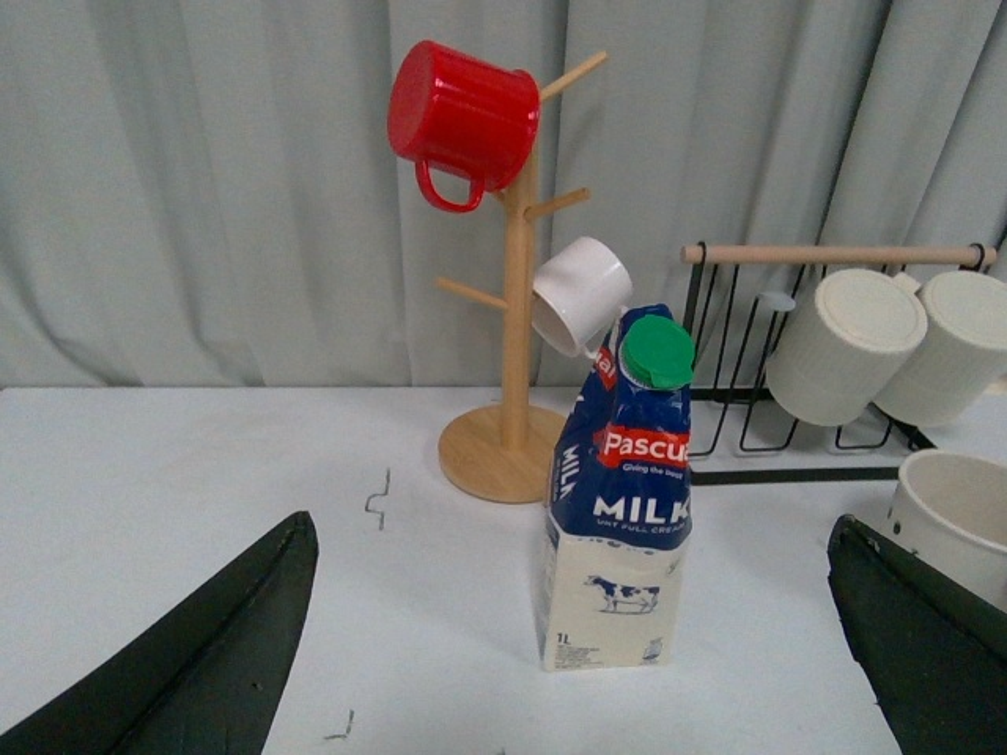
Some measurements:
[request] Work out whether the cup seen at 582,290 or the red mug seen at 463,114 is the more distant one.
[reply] cup
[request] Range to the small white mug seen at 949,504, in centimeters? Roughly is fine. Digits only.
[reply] 42
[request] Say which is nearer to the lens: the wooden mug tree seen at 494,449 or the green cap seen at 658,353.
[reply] green cap
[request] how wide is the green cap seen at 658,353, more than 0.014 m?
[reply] Yes
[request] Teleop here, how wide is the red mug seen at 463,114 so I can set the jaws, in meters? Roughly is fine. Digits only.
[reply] 0.09
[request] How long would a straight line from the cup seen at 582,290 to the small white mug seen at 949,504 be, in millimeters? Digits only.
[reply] 286
